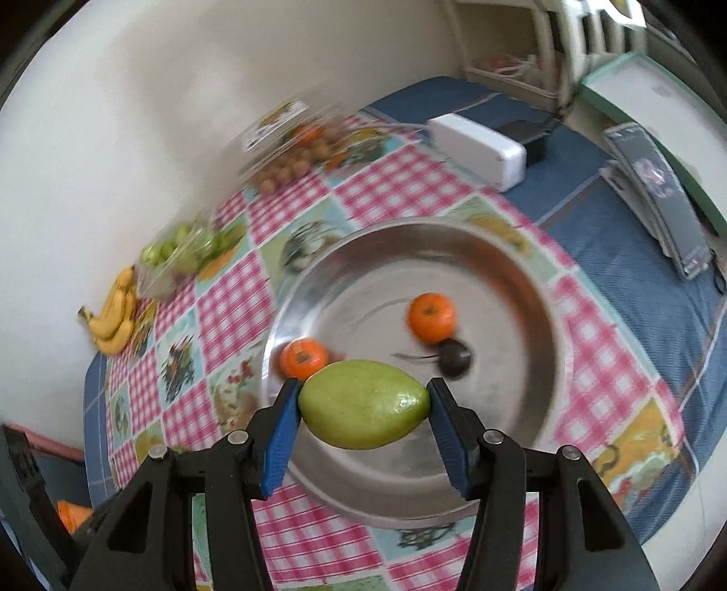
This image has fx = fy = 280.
[INFO] Distance (the point at x=370, y=177, the large green fruit seen at x=364, y=403): 28.8 cm
[INFO] the point at x=143, y=423-the large green fruit seen at x=364, y=403 closer to camera: The large green fruit seen at x=364, y=403
[INFO] the point at x=370, y=177 depth (from camera): 30.9 cm
[INFO] the point at x=455, y=313 depth from viewpoint: 19.0 cm
[INFO] Euclidean distance the point at x=584, y=246 to the point at x=563, y=346: 11.5 cm
[INFO] the point at x=584, y=246 z distance from camera: 18.3 cm
[INFO] the point at x=247, y=317 camera depth: 29.9 cm
[INFO] the point at x=563, y=346 or the point at x=365, y=332 farther away: The point at x=365, y=332
